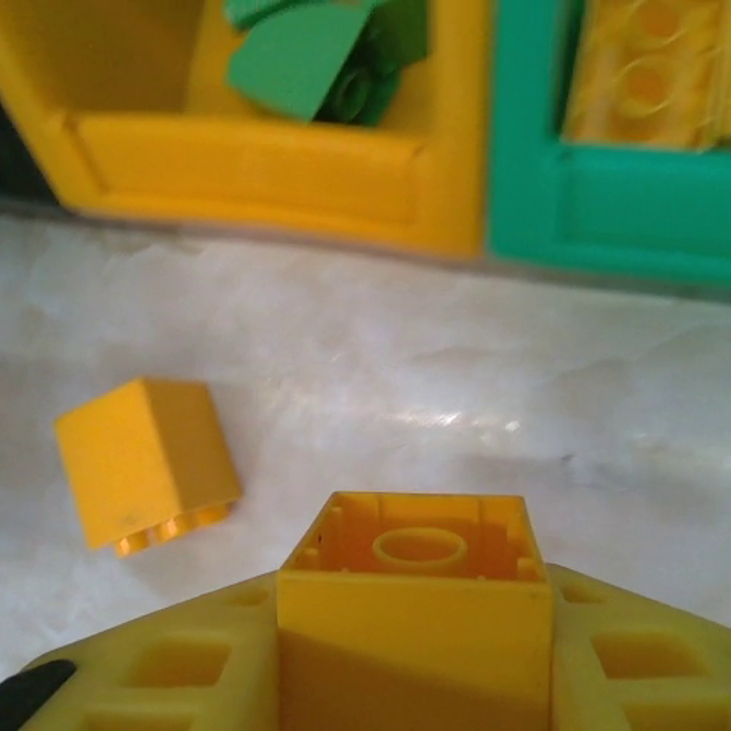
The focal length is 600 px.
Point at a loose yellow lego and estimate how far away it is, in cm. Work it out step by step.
Position in the image: (148, 459)
Edges: (120, 386), (172, 538)
Span in pixels = sqrt((172 - 120)^2 + (538 - 386)^2) = 161 px
Physical span ≈ 4.4 cm
Distance from the camera = focal length * physical span / span in pixels = 600 * 4.4 / 161 = 16.4 cm
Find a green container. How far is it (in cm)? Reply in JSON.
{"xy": [676, 221], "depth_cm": 12.0}
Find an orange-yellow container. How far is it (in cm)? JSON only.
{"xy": [252, 160], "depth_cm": 14.4}
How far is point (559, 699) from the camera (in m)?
0.064
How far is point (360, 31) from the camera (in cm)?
14.7
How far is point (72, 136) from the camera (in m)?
0.151
